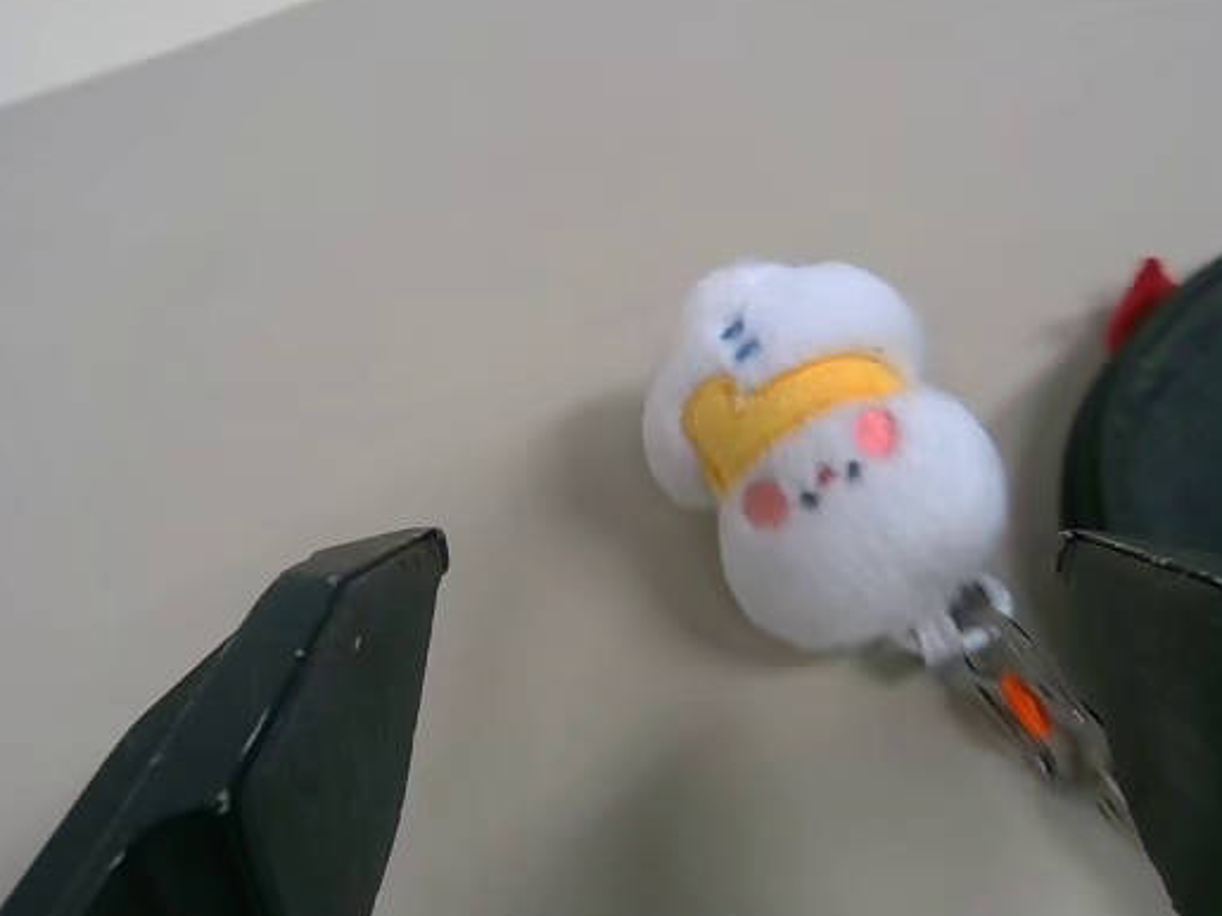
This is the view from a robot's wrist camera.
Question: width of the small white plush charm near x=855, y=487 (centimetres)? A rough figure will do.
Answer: Around 5 cm.

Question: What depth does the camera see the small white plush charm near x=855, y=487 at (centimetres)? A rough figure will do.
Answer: Around 15 cm.

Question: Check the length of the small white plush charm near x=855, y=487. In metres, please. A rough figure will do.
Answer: Around 0.08 m.

